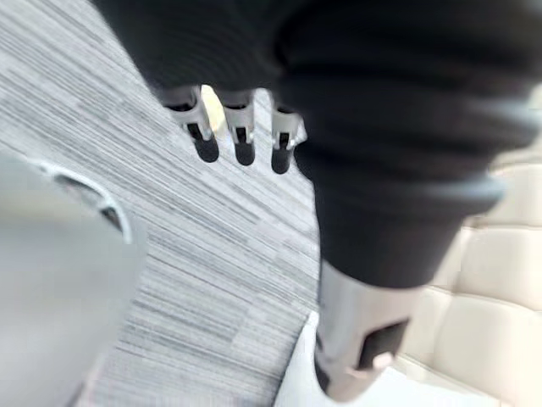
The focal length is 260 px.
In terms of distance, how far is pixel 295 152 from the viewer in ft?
0.22

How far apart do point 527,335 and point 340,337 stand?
59.7 cm

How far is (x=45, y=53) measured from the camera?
1.381ft

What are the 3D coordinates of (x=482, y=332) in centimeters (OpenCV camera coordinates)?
(40.6, 24.1, 50.3)

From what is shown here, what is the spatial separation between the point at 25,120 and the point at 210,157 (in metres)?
0.43

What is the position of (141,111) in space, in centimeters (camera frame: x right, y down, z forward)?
(-25.6, -18.8, 48.2)

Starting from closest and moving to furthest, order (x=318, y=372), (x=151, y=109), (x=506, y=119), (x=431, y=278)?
(x=506, y=119) → (x=431, y=278) → (x=318, y=372) → (x=151, y=109)

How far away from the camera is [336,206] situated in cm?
6.1

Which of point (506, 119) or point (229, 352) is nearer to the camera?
point (506, 119)

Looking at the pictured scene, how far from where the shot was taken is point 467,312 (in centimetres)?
54.5

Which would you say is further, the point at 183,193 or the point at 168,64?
the point at 183,193

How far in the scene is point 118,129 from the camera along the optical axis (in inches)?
18.35

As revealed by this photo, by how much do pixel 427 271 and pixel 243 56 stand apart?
0.07 meters

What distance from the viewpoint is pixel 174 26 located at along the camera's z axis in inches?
2.43

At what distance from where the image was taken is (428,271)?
7.1 centimetres

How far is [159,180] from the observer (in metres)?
0.50

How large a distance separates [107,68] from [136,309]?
0.45m

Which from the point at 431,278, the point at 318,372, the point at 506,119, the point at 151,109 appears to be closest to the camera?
the point at 506,119

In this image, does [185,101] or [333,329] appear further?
[185,101]

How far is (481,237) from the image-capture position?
608mm

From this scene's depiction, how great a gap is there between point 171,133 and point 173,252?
236mm

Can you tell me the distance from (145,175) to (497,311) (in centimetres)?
74.0

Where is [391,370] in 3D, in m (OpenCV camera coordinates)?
(0.205, 0.286, 0.458)
